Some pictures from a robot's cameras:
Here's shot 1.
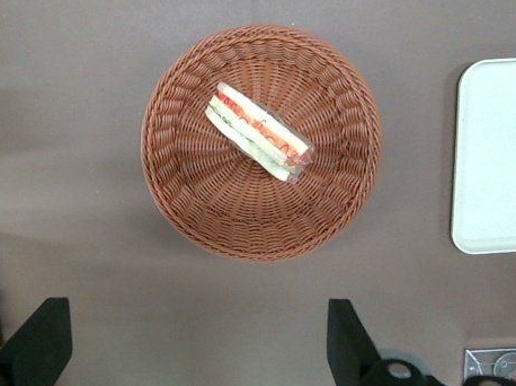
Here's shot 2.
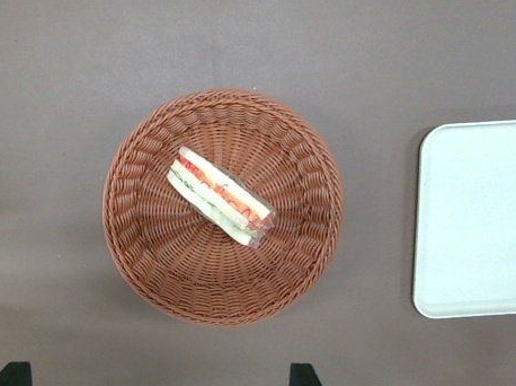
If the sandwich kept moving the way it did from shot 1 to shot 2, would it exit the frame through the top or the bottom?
The bottom
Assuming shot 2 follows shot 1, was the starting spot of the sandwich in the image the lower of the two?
No
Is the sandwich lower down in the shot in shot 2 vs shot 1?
Yes
